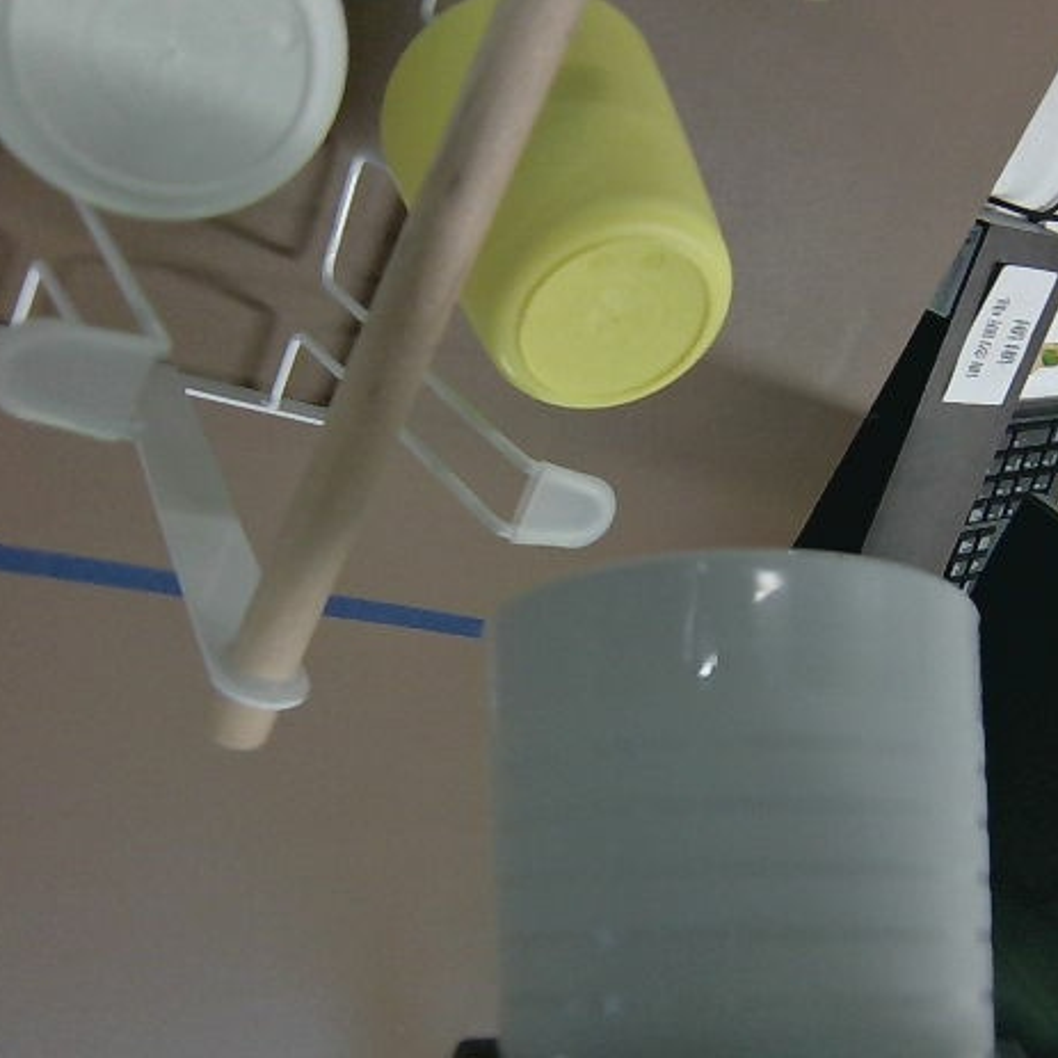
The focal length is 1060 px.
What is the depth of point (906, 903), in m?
0.118
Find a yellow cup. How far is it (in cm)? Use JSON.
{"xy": [599, 286], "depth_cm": 21.7}
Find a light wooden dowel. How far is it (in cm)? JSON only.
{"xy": [542, 1], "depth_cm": 15.0}
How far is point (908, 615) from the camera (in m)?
0.128
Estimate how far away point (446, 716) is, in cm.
49.7
